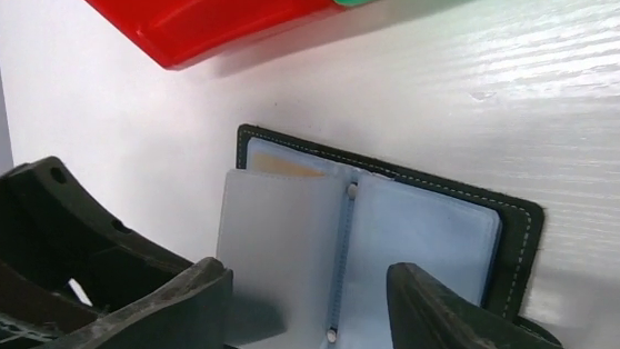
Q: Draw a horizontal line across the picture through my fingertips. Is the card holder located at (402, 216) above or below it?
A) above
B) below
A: A
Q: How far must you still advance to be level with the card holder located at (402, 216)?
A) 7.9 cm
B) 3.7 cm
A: B
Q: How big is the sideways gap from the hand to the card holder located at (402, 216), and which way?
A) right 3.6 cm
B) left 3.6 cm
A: A
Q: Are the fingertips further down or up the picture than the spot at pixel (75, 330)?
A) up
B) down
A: A
